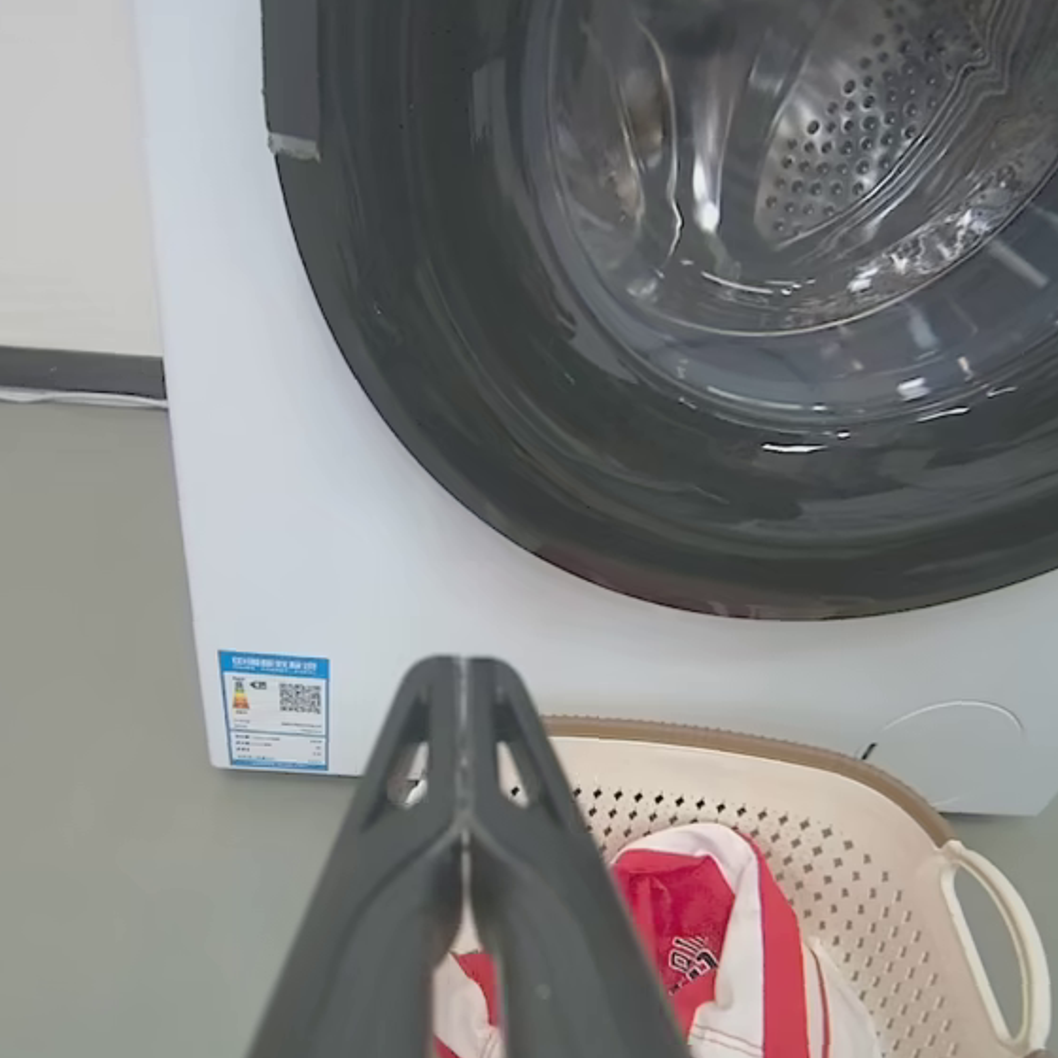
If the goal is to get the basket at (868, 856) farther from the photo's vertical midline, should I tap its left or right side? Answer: left
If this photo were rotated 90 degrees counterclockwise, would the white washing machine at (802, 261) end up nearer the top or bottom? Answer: top
